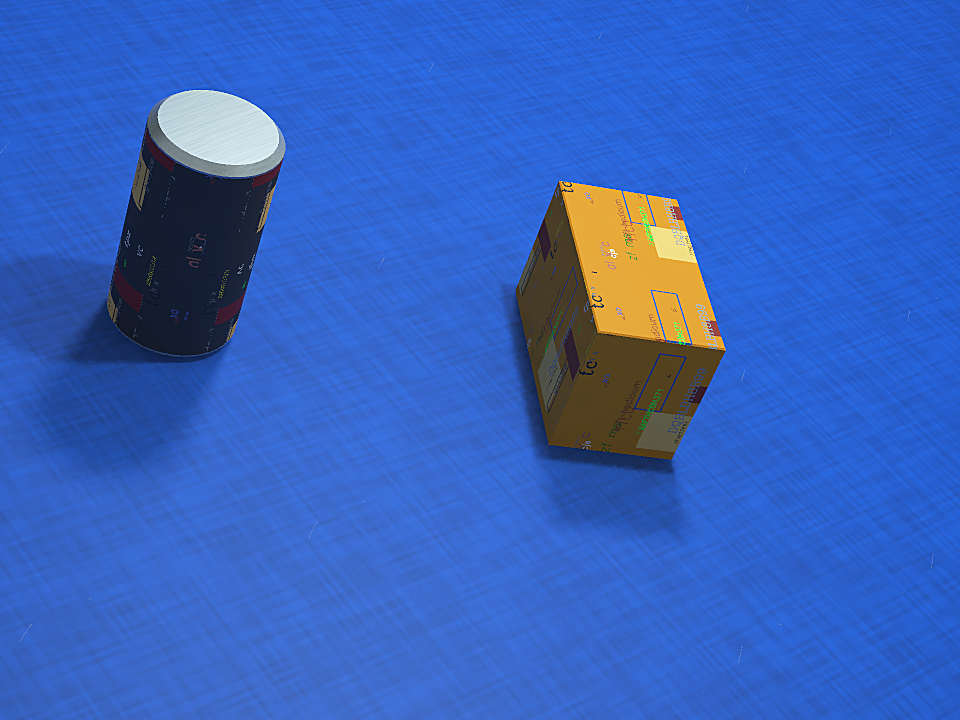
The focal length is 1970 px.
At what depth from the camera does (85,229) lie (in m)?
1.035

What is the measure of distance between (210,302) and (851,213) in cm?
48.9

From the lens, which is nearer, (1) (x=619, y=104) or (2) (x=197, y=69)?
(2) (x=197, y=69)

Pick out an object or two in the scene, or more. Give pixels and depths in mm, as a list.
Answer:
- can [194, 222]: 922 mm

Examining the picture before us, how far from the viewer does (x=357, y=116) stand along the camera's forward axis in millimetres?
1187

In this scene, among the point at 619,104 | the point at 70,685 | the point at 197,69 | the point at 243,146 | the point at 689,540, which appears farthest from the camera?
the point at 619,104

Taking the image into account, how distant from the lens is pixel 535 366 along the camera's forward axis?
3.449ft

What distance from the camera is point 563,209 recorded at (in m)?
1.040

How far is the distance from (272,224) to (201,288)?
14.2 cm

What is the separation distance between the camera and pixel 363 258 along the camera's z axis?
1086 millimetres

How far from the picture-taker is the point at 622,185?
121.6cm

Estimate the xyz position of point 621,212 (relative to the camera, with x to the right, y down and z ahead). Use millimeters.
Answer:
(75, -79, 1047)

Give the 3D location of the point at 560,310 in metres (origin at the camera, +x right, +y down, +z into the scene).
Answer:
(0.042, -0.026, 1.023)

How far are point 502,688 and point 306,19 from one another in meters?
0.532

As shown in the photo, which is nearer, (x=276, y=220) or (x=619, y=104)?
(x=276, y=220)

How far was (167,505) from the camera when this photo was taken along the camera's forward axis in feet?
2.974

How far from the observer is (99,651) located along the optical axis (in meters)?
0.833

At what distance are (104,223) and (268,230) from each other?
3.57 inches
